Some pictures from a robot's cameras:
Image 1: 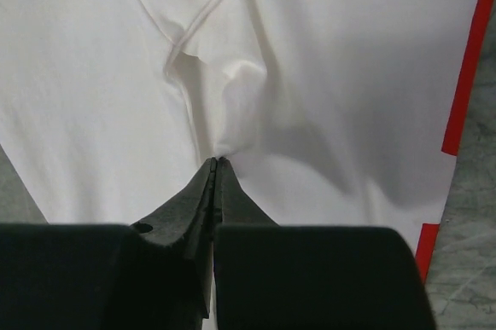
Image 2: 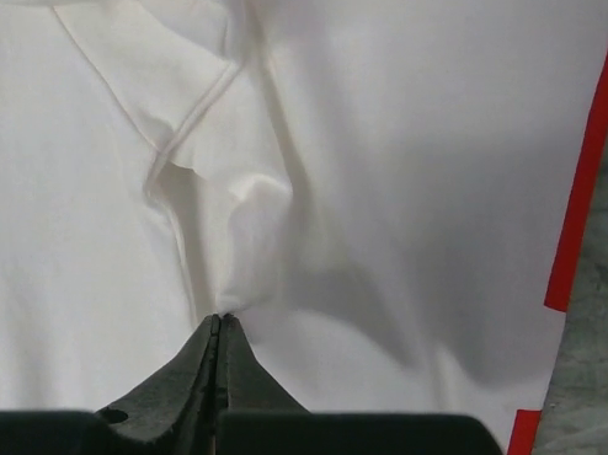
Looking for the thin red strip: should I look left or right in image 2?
right
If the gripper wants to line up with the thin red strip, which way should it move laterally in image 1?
right
